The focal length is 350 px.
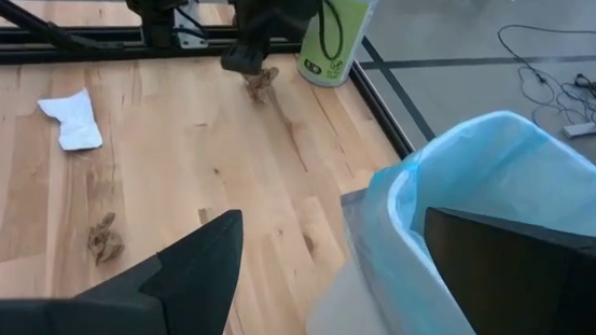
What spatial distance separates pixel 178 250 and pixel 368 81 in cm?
68.5

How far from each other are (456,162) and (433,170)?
0.032 metres

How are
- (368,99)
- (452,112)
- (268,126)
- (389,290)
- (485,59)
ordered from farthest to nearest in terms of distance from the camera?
(485,59), (452,112), (368,99), (268,126), (389,290)

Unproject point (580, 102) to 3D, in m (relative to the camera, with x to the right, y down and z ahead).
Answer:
(2.003, -0.459, 2.427)

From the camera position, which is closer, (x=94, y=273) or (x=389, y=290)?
(x=389, y=290)

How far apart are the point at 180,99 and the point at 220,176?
0.561 ft

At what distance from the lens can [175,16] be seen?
624 millimetres

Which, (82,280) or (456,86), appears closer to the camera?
(82,280)

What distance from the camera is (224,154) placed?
0.548m

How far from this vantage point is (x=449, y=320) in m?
0.177

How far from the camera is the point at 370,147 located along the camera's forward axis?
2.062 ft

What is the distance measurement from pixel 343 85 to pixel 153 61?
0.368 m

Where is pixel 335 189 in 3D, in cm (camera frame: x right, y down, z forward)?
(6.0, 3.4, 55.6)

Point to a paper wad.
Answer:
(263,82)

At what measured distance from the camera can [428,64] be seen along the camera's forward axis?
2.313 meters

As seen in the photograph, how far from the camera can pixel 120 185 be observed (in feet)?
1.572

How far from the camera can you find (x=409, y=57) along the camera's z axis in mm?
2320

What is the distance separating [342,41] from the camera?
24.35 inches
